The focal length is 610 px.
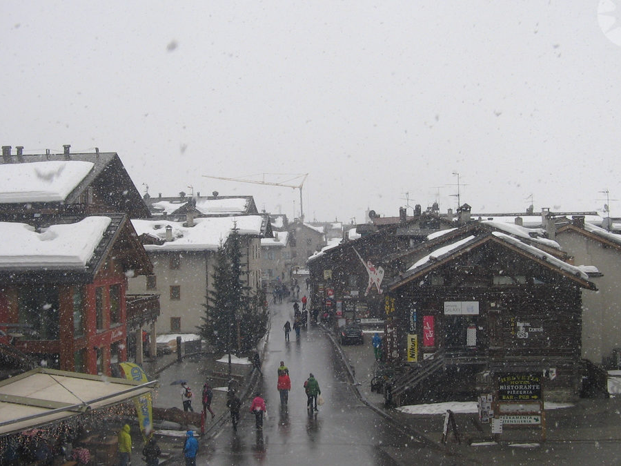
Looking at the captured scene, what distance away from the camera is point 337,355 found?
35.8 meters

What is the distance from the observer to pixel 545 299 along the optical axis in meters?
23.8

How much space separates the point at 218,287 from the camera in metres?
36.1

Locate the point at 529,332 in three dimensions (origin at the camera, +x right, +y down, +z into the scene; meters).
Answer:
(8.67, 3.93, 23.86)

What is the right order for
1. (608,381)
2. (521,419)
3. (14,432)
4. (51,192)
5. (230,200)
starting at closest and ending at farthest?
(14,432), (521,419), (51,192), (608,381), (230,200)

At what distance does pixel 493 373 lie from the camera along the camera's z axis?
18.0 m

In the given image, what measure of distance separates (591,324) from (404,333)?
11413 mm

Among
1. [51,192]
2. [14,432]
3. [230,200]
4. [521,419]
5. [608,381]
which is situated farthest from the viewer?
[230,200]

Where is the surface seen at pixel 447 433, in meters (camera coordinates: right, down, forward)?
(4.11, 6.00, 18.13)

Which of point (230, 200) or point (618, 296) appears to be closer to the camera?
point (618, 296)

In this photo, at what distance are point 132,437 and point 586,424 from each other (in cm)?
1489

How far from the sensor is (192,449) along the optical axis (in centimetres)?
1509

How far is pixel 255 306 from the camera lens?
38.9m

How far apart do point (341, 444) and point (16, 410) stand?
975cm

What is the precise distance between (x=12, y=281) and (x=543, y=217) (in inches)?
1172

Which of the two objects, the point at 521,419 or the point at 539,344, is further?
the point at 539,344

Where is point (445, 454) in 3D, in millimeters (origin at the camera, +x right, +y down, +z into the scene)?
(3821, 6272, 17124)

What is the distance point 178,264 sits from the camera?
42.3 metres

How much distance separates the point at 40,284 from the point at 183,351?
56.9 feet

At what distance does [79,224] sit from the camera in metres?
19.9

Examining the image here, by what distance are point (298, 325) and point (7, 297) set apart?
24.6 m

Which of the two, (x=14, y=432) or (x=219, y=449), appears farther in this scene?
(x=219, y=449)

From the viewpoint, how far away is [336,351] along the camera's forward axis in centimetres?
3738
